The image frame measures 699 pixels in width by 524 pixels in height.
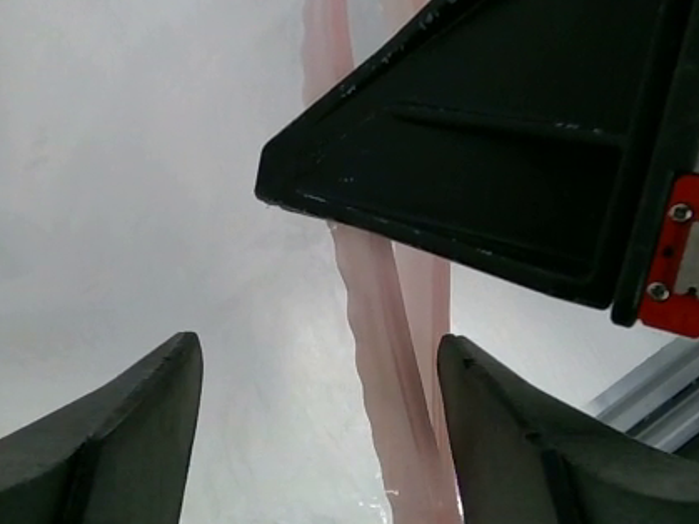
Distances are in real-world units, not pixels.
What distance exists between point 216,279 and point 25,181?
106 millimetres

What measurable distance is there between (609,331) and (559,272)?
0.30 meters

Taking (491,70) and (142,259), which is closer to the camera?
(491,70)

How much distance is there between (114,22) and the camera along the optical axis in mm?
334

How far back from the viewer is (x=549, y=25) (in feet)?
0.36

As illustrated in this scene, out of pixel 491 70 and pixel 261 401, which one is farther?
pixel 261 401

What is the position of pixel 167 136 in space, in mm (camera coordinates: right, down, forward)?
(-94, -65, 335)

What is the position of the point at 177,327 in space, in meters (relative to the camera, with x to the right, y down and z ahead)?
(-0.087, 0.034, 0.328)

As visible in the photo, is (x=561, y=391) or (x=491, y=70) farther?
(x=561, y=391)

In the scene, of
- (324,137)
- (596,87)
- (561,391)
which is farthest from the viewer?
(561,391)

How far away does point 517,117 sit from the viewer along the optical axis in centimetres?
11.2

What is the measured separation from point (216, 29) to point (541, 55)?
0.27 meters

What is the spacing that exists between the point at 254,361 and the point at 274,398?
22 millimetres

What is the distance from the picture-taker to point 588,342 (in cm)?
37.3

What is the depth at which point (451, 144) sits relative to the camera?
120 mm

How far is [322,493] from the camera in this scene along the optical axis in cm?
33.6

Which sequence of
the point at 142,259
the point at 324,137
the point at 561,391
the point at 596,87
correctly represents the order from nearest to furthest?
the point at 596,87 → the point at 324,137 → the point at 142,259 → the point at 561,391

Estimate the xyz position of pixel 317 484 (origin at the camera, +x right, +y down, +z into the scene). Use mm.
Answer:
(-17, 116, 336)

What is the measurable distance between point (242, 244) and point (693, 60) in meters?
0.28

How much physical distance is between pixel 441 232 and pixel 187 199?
238mm

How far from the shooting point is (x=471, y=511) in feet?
0.40

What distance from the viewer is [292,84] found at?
13.78 inches

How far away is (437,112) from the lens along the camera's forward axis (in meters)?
0.12
